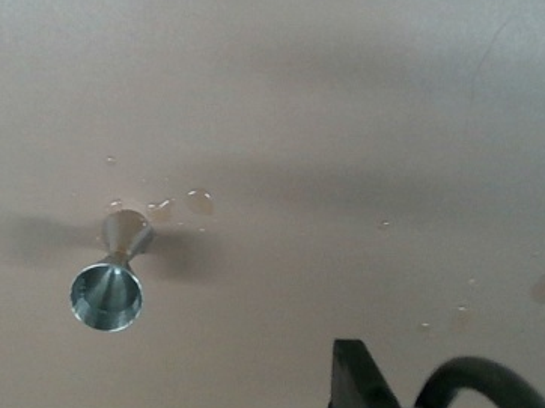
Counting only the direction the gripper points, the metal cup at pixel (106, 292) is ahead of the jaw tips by 228 mm.
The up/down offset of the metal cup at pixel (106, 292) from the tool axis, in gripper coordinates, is 57 mm down.
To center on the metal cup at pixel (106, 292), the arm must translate left.
